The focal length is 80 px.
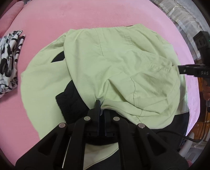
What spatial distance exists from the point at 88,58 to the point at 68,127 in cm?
15.0

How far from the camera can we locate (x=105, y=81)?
17.0 centimetres

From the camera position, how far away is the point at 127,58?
20.2 cm

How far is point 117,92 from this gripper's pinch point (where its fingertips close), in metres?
0.047

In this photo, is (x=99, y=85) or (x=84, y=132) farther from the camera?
(x=99, y=85)

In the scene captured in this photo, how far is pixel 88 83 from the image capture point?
6.17 inches

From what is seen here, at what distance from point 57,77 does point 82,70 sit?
6.3 centimetres

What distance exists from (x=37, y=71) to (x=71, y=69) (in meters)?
0.108

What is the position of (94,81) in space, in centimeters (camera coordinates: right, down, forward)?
(-1.7, -0.3, 16.2)

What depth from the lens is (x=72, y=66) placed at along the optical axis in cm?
16.2

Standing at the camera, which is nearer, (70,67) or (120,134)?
(120,134)

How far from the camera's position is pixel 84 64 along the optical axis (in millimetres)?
168

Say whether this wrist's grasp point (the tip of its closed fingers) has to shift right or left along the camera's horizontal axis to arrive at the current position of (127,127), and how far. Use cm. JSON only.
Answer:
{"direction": "right", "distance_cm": 2.2}

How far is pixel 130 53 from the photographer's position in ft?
0.684

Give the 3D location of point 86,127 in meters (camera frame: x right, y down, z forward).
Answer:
(-0.016, 0.044, 0.071)

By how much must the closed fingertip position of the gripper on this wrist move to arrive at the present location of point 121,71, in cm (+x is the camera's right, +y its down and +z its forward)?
(4.4, -6.2, 5.6)

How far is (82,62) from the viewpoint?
0.551ft

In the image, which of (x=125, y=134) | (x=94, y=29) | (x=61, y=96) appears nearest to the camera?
(x=125, y=134)

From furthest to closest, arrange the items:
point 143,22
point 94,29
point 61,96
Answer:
point 143,22
point 94,29
point 61,96

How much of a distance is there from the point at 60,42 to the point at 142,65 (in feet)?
0.792

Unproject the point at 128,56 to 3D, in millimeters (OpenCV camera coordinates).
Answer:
(68, -75, 205)

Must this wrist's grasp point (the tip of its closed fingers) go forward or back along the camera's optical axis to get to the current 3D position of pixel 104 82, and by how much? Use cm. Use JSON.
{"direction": "forward", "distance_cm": 3.7}

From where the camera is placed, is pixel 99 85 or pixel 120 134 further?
pixel 99 85

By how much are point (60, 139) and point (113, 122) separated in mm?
54

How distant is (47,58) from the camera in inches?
7.04

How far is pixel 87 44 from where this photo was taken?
189 millimetres

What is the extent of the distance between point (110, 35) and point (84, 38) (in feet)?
0.256
